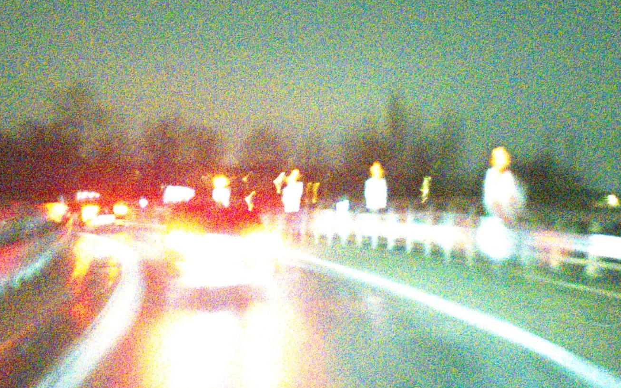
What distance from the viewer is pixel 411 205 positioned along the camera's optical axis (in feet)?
82.8

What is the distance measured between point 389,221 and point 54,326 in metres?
16.6

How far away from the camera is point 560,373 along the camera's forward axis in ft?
23.7

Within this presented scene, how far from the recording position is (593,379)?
22.3ft

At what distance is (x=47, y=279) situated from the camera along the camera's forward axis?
1499 cm

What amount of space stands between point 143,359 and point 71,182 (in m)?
50.4

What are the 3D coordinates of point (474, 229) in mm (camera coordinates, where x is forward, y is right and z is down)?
(18194, 3909, 804)

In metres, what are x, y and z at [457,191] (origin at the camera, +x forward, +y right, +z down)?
(17.98, 3.45, -0.06)

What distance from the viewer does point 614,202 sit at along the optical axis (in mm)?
26725

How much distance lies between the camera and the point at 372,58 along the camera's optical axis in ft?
82.0

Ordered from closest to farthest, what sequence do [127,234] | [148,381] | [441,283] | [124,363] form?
[148,381] < [124,363] < [441,283] < [127,234]

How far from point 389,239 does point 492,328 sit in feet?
51.3

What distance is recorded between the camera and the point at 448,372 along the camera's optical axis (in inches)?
285

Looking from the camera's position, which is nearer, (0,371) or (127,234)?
(0,371)

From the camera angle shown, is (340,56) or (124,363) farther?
(340,56)

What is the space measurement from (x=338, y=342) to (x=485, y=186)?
32.3 feet

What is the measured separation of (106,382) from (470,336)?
424cm

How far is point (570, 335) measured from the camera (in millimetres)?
9014

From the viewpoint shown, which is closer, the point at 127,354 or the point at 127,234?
the point at 127,354

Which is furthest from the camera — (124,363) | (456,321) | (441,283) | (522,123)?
(522,123)

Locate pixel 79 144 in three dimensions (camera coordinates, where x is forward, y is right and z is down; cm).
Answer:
(6338, -1869, -382)

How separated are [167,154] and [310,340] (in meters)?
39.1

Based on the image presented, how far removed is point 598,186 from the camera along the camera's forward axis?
89.1ft
